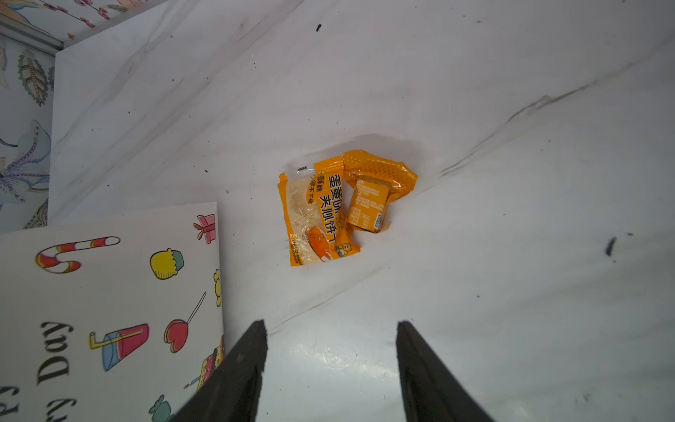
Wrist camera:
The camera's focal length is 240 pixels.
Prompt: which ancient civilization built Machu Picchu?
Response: The Inca

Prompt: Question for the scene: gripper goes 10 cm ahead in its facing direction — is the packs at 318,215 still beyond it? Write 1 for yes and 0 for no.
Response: 1

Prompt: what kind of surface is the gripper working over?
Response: White marble-look surface with grey veins

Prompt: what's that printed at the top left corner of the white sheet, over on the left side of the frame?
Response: It's a drawing of a red, white and orange striped candy cane.

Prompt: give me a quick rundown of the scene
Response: Orange plastic packaging with Chinese text sits near the middle of a pale, veined surface. A white sheet with colourful cartoon drawings is at the lower left, and some patterned material shows in the upper left corner. Two dark gripper fingers reach in from the bottom.

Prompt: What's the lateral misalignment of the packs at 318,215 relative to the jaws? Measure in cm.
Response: Left 0.7 cm.

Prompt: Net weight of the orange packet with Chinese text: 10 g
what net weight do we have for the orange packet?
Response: 10 g

